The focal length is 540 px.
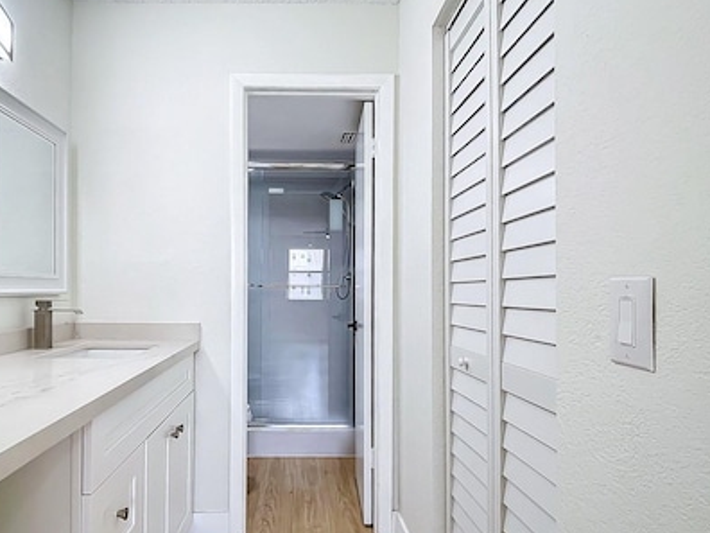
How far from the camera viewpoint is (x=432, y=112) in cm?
183

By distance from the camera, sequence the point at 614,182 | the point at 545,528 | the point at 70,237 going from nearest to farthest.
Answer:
the point at 614,182
the point at 545,528
the point at 70,237

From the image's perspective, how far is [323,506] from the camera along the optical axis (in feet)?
8.71

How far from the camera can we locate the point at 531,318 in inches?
45.5

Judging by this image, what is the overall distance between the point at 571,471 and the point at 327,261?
3.03 metres

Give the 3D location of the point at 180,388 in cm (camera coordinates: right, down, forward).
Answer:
(-66, 46, 199)

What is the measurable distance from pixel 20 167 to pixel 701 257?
2023 mm

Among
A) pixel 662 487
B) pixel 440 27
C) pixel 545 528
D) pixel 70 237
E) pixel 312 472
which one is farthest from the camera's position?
pixel 312 472

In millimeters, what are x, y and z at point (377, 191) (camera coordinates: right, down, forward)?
(91, -321, 2393)

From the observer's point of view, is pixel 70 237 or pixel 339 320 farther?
pixel 339 320

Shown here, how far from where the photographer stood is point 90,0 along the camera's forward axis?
232 cm

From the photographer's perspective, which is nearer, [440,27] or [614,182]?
[614,182]

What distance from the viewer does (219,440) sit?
2.27 m

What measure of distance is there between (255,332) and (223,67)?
1930mm

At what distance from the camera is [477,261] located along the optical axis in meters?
1.48

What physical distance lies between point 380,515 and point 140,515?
1.18 metres

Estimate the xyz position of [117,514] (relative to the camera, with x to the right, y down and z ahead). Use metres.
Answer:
(-0.57, 0.59, 1.23)

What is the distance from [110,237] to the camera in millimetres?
2281

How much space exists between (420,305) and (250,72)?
127cm

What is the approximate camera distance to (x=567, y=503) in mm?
867

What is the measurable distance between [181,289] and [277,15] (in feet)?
4.12

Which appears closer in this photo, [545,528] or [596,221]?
[596,221]

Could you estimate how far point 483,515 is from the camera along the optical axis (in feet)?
4.58
